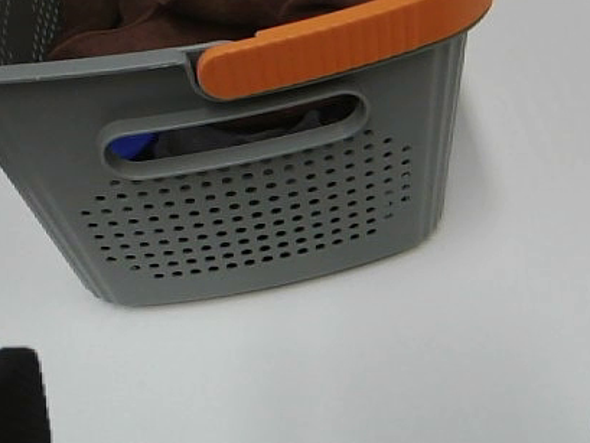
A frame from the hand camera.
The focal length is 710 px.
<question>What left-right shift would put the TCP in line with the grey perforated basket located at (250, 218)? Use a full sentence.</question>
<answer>Relative to the jaws, the side-to-side position of the grey perforated basket located at (250, 218) is 0.032 meters left.</answer>
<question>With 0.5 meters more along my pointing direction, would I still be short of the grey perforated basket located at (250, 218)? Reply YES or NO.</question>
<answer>NO.</answer>
